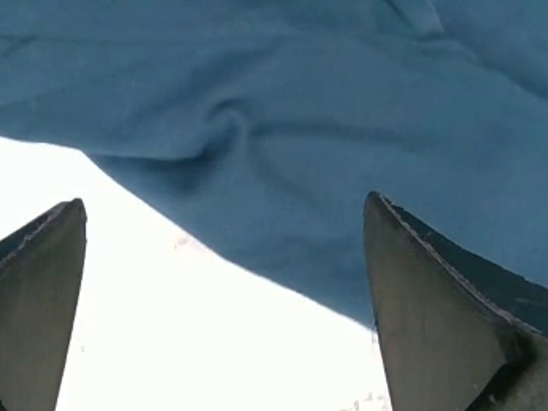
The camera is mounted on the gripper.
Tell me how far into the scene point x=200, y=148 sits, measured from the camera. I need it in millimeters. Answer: About 229 millimeters from the camera.
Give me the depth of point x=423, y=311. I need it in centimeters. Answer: Roughly 10.9 centimeters.
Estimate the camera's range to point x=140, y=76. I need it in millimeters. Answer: Somewhere near 219 millimeters.
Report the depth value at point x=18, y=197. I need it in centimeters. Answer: About 23.9 centimeters from the camera.
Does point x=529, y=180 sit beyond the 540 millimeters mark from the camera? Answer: nope
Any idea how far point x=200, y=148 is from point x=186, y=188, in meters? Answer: roughly 0.016 meters
